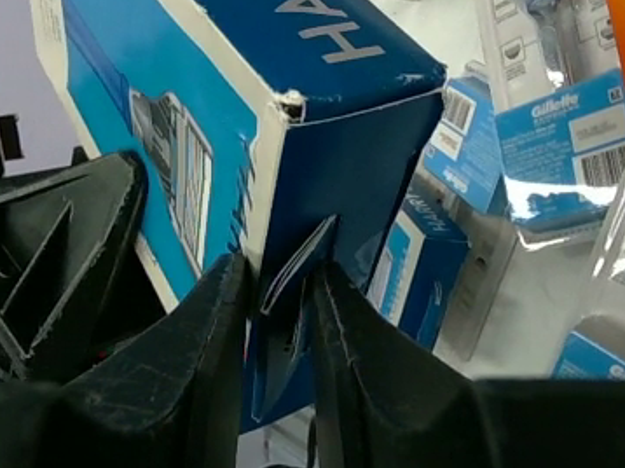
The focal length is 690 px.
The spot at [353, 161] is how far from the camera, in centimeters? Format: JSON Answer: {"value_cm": 12.2}
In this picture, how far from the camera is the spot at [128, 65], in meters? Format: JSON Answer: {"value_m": 0.180}
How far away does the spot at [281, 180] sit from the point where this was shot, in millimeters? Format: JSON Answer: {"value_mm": 117}
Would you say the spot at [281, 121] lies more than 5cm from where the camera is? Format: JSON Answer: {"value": true}
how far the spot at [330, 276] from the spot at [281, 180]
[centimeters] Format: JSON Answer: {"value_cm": 2.3}
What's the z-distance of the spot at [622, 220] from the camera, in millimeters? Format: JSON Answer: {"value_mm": 355}
